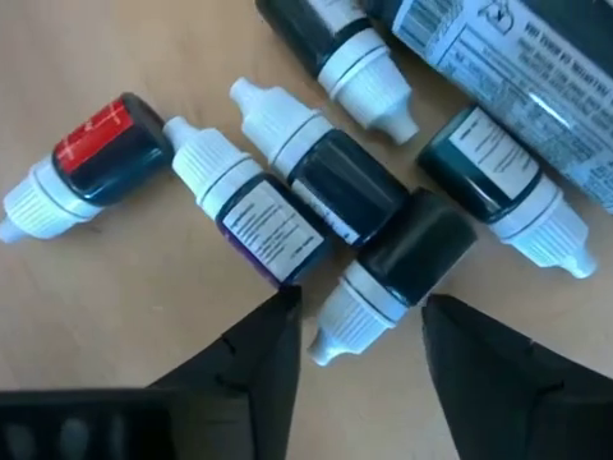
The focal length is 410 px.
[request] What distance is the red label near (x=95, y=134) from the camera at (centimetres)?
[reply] 9.9 cm.
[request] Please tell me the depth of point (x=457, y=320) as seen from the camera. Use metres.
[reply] 0.084 m.
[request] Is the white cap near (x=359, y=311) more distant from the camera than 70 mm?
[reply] Yes.
